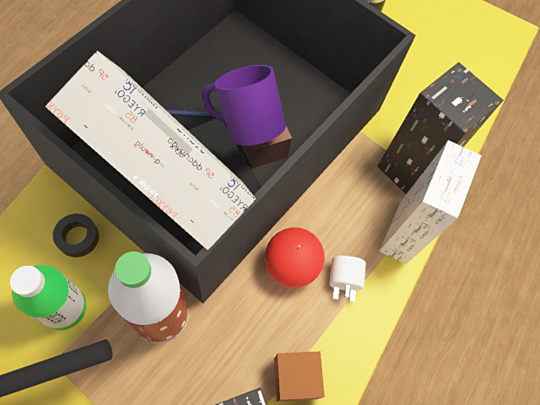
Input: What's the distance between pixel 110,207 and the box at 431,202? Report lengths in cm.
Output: approx. 36.7 centimeters
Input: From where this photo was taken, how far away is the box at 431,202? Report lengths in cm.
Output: approx. 55.9 centimeters
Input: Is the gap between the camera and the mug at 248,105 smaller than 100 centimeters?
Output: yes
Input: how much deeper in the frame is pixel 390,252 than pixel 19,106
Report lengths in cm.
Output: approx. 13.3 centimeters
